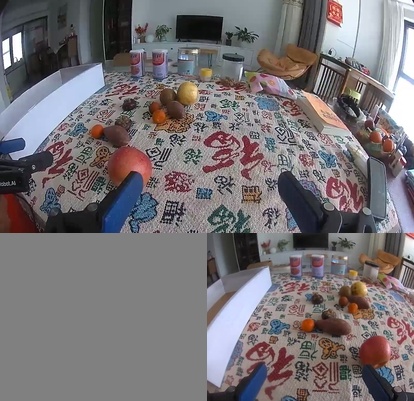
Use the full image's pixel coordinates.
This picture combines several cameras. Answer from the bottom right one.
How far off is the sweet potato near (333,326) from whoever took this picture, in cm? 25.8
How far off is the yellow fruit near (359,289) from whoever took this picture, in cm? 38.0
How far off is the long white box near (222,320) from whoever took this picture, in cm? 20.4
How far off is the red apple near (375,352) from whoever took this picture, in cm? 17.0
How far off is the kiwi near (345,291) from whoever took this picture, in cm? 39.0
